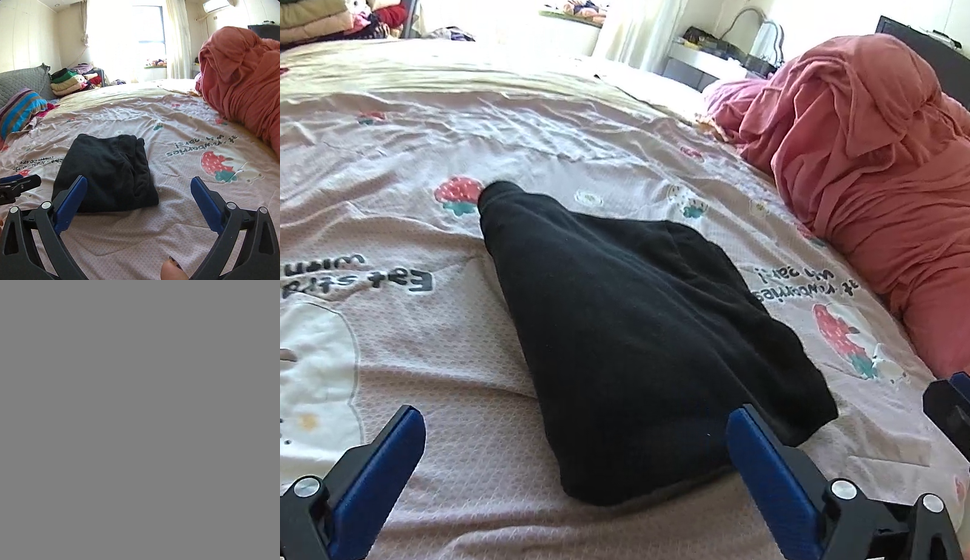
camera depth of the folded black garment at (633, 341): 7.4 inches
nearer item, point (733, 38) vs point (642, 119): point (642, 119)
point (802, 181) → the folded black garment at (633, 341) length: 23.5 inches
